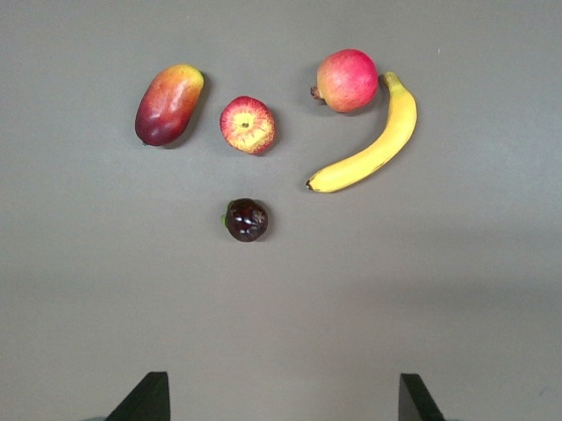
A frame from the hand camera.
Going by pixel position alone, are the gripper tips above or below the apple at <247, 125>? Below.
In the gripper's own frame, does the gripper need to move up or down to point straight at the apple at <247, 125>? up
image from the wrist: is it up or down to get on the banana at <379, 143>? up
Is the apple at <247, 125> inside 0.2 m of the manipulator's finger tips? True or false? False.
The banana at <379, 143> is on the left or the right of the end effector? right
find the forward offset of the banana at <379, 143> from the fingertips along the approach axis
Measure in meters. 0.375
